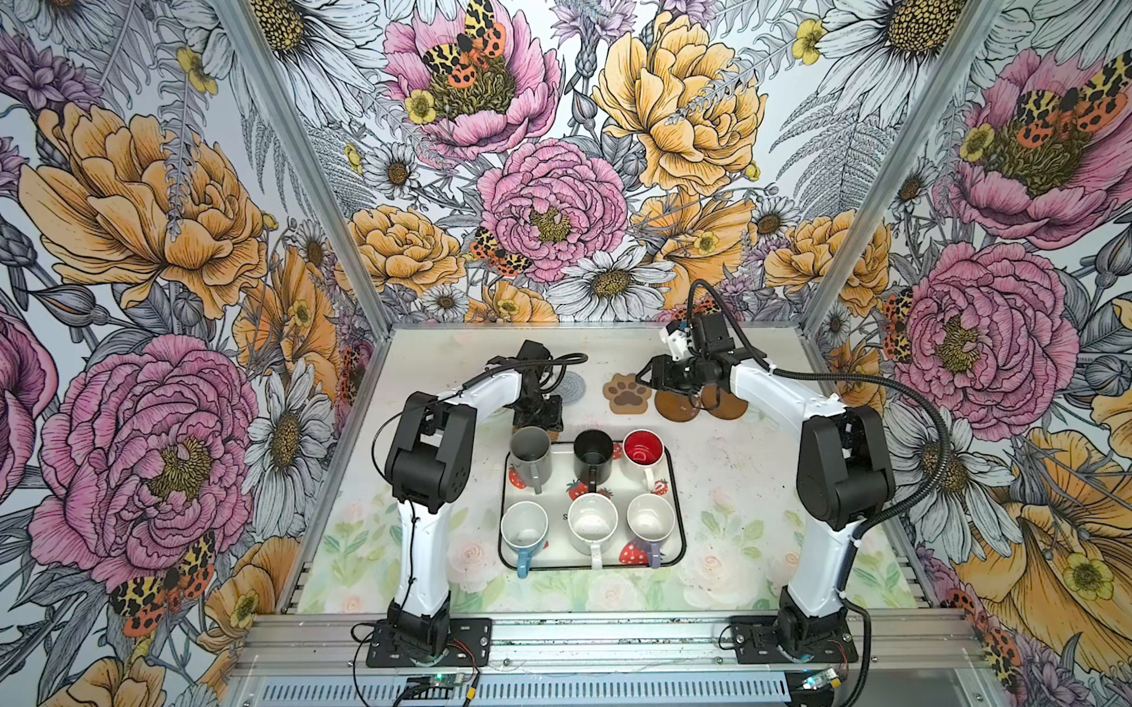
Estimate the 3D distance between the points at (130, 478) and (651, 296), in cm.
105.8
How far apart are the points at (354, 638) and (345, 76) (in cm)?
99.1
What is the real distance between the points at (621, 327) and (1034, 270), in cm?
85.0
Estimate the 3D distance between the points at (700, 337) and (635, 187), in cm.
40.2
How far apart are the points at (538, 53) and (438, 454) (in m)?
0.720
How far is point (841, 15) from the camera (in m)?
0.761
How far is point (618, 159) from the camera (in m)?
0.945
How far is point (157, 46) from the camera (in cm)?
60.7
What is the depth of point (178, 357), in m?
0.636
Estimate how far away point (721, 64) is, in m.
0.814
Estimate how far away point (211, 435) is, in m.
0.692
